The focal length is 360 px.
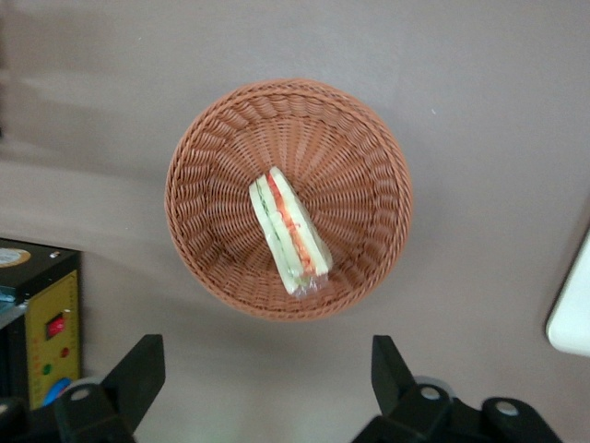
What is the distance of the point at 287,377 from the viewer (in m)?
0.554

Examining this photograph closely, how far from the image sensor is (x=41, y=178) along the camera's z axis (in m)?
0.476

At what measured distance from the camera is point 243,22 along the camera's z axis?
16.36 inches

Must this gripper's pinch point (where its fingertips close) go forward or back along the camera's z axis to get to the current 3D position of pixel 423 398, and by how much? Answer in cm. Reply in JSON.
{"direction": "back", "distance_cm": 6.2}

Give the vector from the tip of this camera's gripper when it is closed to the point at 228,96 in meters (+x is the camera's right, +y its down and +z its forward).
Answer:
(-0.064, -0.194, 0.227)

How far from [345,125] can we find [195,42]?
204 mm

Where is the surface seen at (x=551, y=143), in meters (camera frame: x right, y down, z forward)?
(0.316, -0.103, 0.441)

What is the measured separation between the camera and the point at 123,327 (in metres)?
0.538

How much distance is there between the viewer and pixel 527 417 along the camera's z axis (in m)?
0.092

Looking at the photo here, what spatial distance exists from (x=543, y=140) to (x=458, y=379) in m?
0.361

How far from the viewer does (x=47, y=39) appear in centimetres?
42.8

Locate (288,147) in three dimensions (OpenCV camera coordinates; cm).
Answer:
(-1.2, -9.7, 44.0)

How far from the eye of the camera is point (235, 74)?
0.432 metres

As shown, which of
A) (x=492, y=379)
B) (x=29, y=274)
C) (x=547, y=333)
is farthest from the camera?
(x=492, y=379)

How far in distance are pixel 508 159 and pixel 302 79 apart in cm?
27.8

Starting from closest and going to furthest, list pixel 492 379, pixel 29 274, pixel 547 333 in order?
pixel 29 274 < pixel 547 333 < pixel 492 379

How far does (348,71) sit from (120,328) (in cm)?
48.6

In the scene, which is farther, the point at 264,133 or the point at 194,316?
the point at 194,316

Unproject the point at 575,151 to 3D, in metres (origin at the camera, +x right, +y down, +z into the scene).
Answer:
(0.347, -0.093, 0.443)

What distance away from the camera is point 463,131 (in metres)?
0.441

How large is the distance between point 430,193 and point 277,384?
36.6 cm

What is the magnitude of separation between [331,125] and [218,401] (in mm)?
459

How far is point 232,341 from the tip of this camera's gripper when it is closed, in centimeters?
40.3

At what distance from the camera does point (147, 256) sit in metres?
0.504

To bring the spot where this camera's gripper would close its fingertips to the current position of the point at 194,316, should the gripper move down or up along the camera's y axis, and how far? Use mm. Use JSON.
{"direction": "down", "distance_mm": 80}

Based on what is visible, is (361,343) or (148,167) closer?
(148,167)

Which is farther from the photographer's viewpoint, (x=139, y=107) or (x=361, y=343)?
(x=361, y=343)
